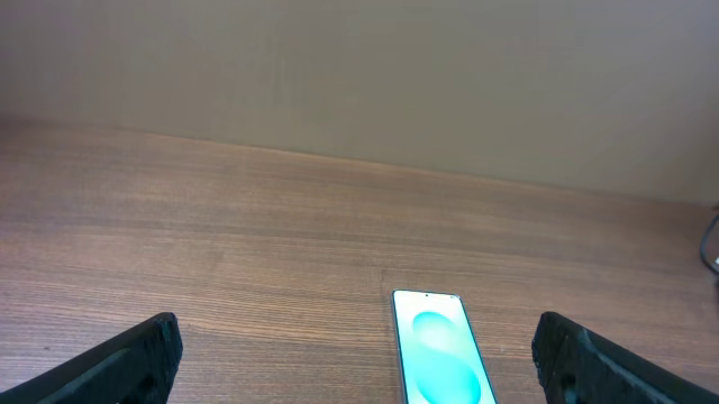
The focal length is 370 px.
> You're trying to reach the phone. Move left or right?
Right.
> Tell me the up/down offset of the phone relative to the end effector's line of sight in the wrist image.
170 millimeters down.
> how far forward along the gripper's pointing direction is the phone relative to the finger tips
~124 millimeters.
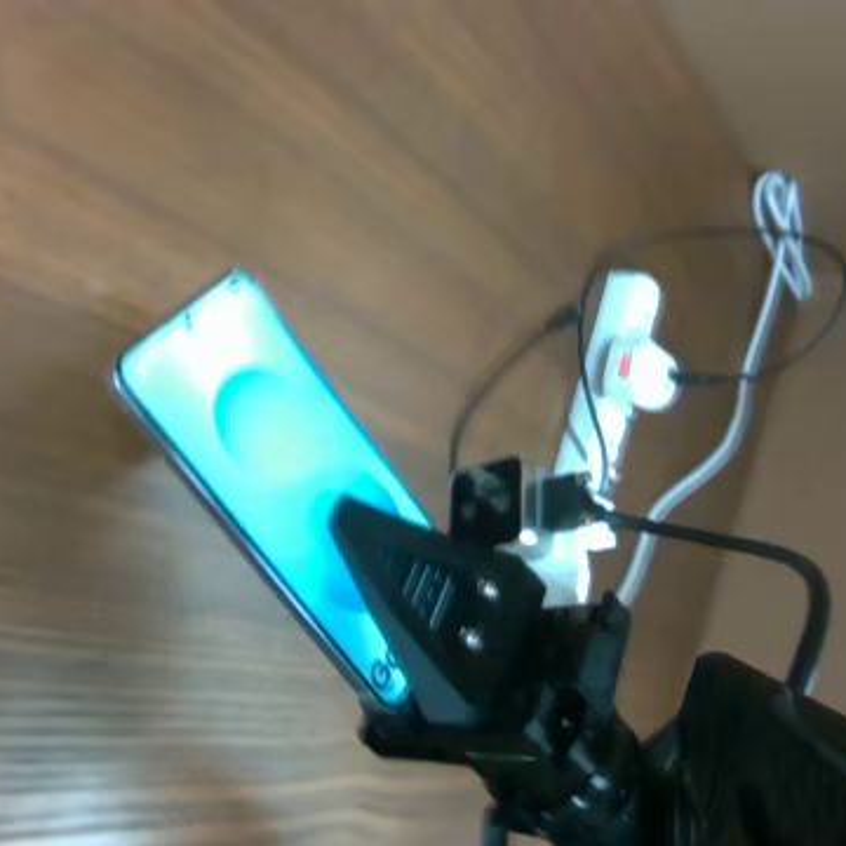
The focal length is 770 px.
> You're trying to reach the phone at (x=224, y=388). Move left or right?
Left.
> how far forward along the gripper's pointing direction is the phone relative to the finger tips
~151 millimeters.
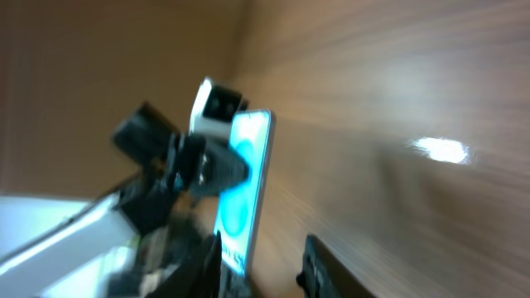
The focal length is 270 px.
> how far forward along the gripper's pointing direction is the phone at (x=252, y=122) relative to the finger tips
~166 millimeters.
